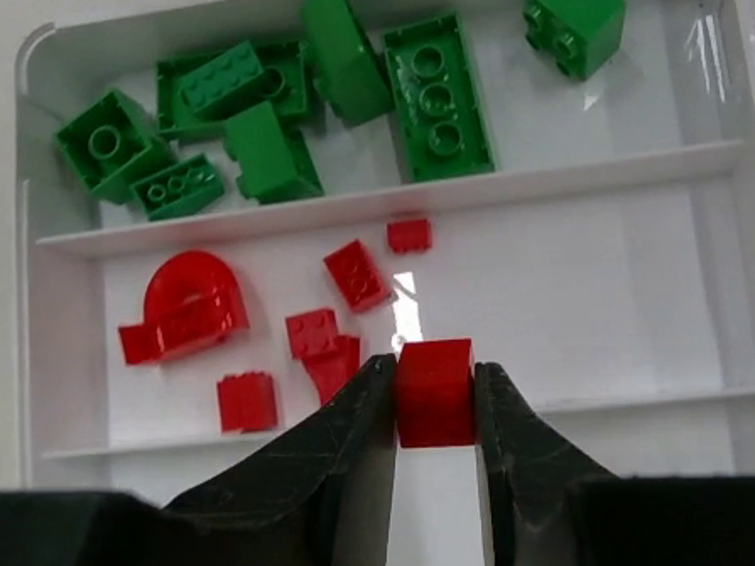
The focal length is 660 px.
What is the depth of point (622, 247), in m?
0.246
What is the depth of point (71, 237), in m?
0.245
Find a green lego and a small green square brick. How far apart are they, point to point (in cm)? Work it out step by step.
Green lego: pixel (573, 12), depth ~ 22.6 cm
Small green square brick: pixel (272, 156), depth ~ 23.6 cm
Offset in the image plane ~ 11.6 cm
Depth offset = 23.6 - 22.6 = 1.0 cm
Distance = sqrt(offset in the image plane**2 + depth offset**2) = sqrt(11.6**2 + 1.0**2) = 11.6 cm
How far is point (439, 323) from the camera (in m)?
0.252
